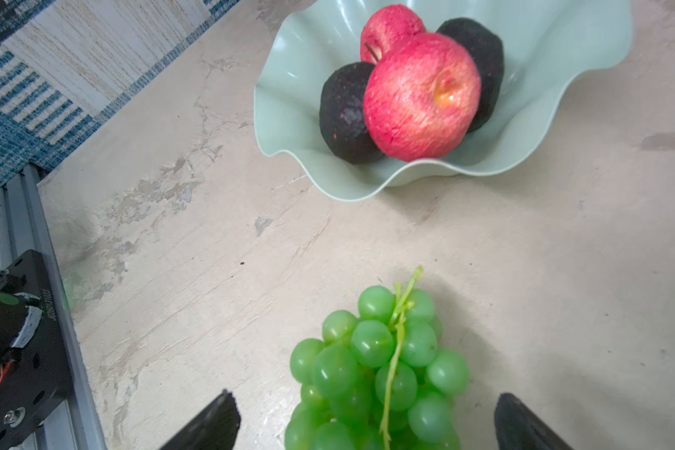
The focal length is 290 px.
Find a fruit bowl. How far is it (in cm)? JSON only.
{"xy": [563, 37], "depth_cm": 16.6}
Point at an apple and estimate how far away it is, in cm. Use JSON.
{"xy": [422, 94], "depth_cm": 13.1}
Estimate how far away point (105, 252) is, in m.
0.289
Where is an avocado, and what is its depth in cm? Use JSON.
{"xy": [343, 128], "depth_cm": 17.8}
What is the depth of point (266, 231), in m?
0.235
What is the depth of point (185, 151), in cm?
32.1
